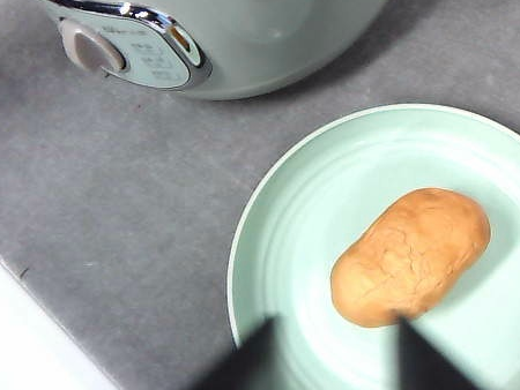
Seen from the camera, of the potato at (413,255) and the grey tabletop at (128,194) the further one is the grey tabletop.
